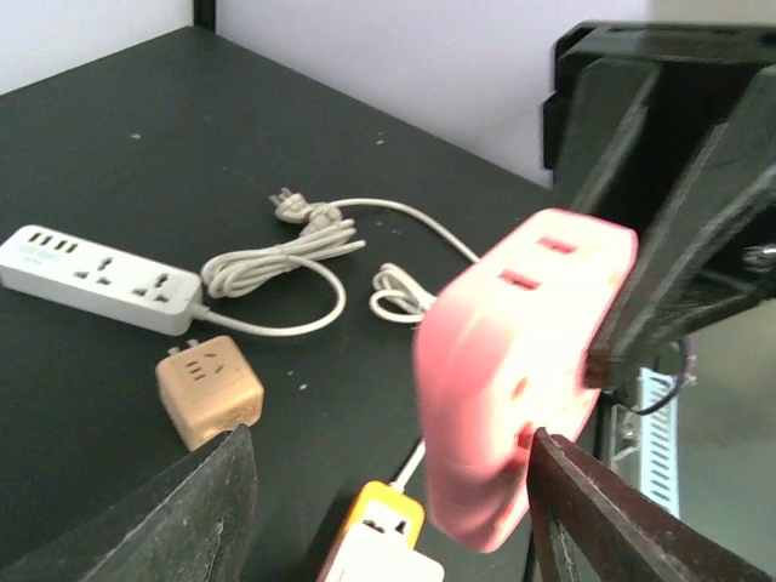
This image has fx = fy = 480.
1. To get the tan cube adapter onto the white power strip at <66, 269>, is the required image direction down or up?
Up.
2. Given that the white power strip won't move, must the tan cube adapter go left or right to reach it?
Left.
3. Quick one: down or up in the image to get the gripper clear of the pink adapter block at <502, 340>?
Down.
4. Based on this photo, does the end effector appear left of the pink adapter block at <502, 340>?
Yep.
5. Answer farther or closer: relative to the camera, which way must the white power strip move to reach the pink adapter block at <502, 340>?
Closer.
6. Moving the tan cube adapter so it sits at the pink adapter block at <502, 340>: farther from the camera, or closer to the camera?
Closer.
